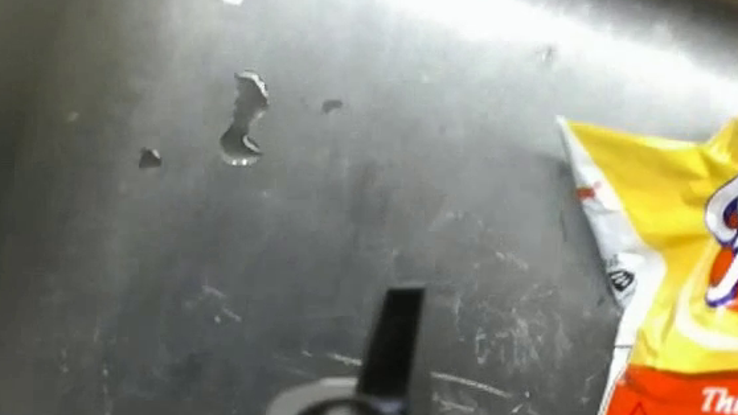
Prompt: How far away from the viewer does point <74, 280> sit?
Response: It's roughly 0.355 metres from the lens.

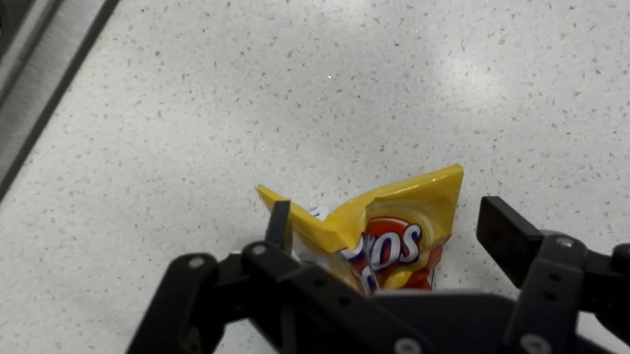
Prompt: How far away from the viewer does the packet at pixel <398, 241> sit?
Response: It's roughly 0.189 metres from the lens.

